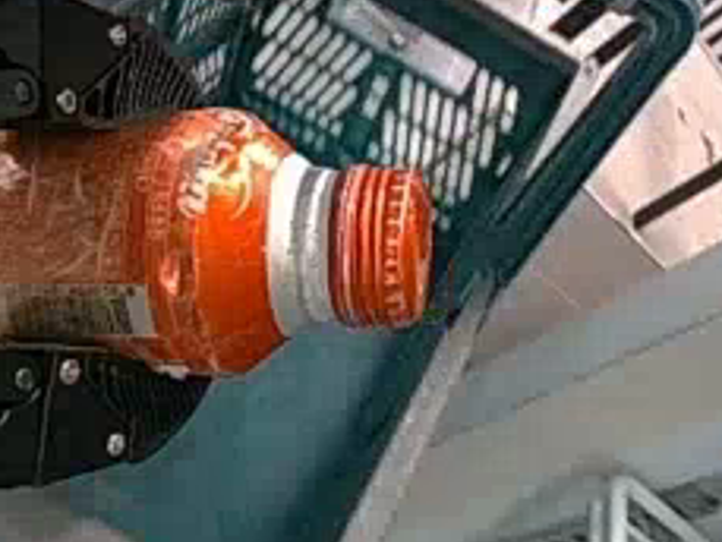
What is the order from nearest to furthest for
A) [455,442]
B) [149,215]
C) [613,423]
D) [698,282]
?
[149,215] < [698,282] < [613,423] < [455,442]

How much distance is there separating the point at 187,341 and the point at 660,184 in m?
1.246

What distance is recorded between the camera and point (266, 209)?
15.2 cm

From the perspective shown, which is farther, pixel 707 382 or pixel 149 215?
pixel 707 382

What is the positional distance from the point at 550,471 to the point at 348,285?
211mm

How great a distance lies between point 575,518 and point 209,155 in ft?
0.897

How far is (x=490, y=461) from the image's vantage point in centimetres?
33.0

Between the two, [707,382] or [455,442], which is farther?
[455,442]

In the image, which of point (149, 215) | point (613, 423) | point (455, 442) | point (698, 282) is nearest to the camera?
point (149, 215)

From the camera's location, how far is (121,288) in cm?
15.0

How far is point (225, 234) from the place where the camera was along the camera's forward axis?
14.7 cm

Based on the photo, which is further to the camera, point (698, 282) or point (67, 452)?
point (698, 282)

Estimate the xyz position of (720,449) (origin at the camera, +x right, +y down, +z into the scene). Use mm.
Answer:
(150, 74, 277)

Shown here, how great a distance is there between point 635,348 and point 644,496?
76 mm

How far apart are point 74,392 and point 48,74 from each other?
66 mm

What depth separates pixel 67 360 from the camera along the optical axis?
0.149 m

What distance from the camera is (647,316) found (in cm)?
26.3

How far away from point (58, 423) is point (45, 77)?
0.070 meters

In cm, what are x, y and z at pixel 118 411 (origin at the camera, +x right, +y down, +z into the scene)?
(-5.5, 3.2, 16.3)

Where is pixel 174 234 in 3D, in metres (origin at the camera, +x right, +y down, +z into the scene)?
(-0.038, -0.008, 0.144)

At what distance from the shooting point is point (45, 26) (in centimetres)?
13.8

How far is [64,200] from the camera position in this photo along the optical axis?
6.13 inches

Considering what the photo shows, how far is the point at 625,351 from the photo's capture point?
0.263 m
